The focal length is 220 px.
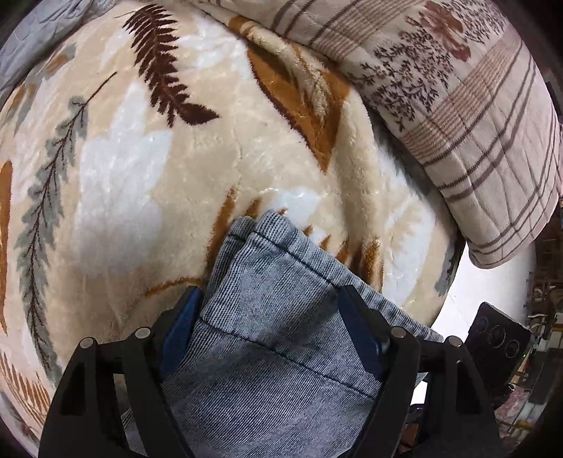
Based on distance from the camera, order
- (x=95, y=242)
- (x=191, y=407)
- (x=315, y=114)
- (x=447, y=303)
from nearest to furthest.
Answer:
1. (x=191, y=407)
2. (x=95, y=242)
3. (x=315, y=114)
4. (x=447, y=303)

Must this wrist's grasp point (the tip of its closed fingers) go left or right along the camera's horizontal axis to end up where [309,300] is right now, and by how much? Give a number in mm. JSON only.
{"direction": "right", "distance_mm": 22}

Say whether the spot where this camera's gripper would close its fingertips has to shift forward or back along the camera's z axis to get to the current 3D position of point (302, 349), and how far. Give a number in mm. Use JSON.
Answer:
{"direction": "back", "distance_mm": 21}

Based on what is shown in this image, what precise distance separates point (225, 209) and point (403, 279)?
0.132m

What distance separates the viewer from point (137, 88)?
0.111 m

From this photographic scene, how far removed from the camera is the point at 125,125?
10.9cm

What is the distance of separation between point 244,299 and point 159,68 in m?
0.174

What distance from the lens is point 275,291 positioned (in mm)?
114

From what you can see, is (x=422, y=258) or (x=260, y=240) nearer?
(x=260, y=240)

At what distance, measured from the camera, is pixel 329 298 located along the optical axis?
4.62 inches

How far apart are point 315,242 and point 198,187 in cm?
7.4

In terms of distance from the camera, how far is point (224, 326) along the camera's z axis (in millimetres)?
103

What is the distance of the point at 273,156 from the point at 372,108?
0.262 feet

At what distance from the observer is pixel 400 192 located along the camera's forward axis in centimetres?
13.8

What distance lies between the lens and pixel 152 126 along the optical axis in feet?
0.371

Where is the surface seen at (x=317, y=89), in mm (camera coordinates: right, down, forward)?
(31, -96, 122)

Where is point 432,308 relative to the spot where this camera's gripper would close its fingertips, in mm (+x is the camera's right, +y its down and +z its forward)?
(145, 34, 17)

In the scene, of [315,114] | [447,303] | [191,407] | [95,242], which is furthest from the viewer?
[447,303]

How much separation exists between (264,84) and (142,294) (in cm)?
15.6

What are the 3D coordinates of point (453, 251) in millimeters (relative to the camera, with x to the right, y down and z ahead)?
(174, 19, 152)

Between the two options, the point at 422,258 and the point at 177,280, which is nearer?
the point at 177,280

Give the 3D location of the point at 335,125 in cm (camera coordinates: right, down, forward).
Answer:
(4.3, -6.9, 12.7)

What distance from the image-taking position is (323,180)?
0.128 meters

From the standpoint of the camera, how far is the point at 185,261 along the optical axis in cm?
11.3

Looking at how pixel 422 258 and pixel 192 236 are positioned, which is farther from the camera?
pixel 422 258

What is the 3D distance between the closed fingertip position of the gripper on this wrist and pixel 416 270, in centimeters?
11.3

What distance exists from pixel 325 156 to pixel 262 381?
13.8 cm
